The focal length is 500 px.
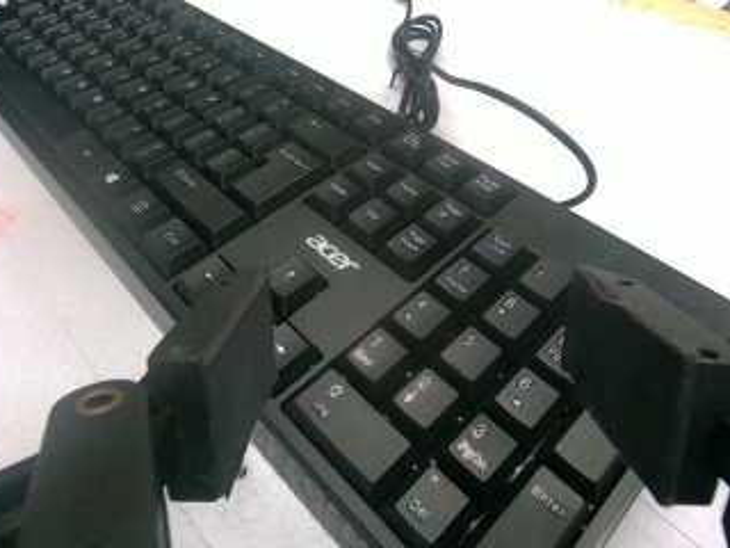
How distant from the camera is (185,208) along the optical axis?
18.6 centimetres

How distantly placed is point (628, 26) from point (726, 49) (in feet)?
0.198

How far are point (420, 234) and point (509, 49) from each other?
0.195 meters

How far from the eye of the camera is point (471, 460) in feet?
0.406

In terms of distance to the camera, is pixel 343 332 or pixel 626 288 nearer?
pixel 626 288

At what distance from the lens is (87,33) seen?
29.0 cm

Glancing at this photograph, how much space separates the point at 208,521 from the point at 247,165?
0.130 m

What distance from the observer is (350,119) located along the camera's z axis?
220 millimetres

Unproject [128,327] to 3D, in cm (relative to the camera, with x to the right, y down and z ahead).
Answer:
(-8.3, 1.9, 17.5)

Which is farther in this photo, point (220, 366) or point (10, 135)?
point (10, 135)

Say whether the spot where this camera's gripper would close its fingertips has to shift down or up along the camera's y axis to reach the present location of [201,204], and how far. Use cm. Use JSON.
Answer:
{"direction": "up", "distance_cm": 3.2}

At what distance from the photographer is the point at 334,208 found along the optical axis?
18.1 cm

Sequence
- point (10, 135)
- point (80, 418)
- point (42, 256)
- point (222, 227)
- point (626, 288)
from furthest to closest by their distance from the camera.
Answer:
point (10, 135), point (42, 256), point (222, 227), point (626, 288), point (80, 418)

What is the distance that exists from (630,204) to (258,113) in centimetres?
16.8

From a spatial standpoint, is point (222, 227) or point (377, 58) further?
point (377, 58)

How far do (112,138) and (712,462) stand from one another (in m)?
0.234

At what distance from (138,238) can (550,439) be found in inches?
5.92

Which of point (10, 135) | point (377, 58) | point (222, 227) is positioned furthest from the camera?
point (377, 58)

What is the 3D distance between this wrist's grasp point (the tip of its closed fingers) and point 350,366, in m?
0.040

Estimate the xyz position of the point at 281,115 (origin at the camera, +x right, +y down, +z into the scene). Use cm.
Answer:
(-3.7, -7.0, 21.9)

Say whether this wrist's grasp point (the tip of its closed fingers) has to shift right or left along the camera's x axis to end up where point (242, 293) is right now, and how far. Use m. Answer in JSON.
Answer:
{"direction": "left", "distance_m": 0.033}

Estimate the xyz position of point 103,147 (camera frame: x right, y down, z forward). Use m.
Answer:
(-0.112, -0.054, 0.214)

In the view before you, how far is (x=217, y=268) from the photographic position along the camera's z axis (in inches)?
6.58

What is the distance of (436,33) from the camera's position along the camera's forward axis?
0.957 ft

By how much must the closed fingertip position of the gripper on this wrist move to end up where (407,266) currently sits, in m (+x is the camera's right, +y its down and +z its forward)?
(0.003, -0.009, 0.051)

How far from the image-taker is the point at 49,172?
21.3 cm

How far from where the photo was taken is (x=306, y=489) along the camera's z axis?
5.16 inches
